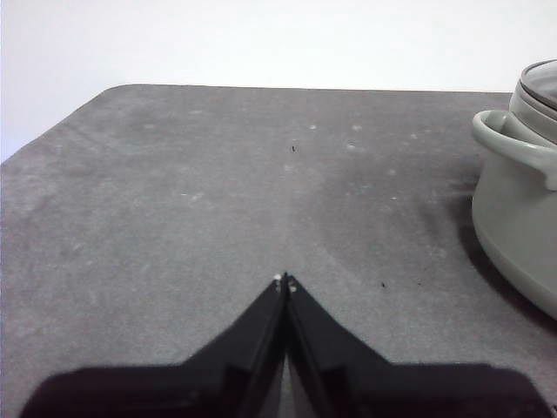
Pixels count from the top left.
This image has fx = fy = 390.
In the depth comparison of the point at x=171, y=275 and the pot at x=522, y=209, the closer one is the pot at x=522, y=209.
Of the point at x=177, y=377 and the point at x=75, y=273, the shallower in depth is the point at x=177, y=377.
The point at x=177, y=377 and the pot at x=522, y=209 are 26.4 cm apart.
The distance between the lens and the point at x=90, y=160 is 47.8 cm.
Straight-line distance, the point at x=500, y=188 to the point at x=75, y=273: 32.2 cm.
